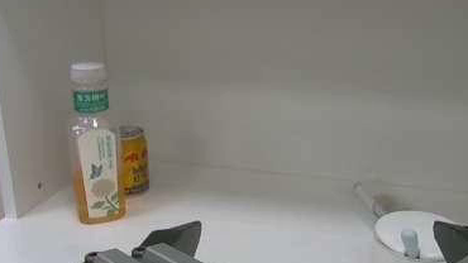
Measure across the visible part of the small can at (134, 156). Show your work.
True size ≈ 9.8 cm
Endpoints: (132, 126), (137, 193)
Size in the image = sqrt((137 - 132)^2 + (193 - 126)^2) = 67 px
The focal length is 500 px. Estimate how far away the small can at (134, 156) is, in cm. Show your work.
Distance from the camera = focal length * true size / size in the image = 500 * 9.8 / 67 = 73.1 cm
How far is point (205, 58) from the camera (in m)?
0.789
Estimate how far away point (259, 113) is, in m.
0.797
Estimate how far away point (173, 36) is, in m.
0.789
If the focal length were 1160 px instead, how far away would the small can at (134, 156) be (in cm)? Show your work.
Distance from the camera = focal length * true size / size in the image = 1160 * 9.8 / 67 = 169.7 cm
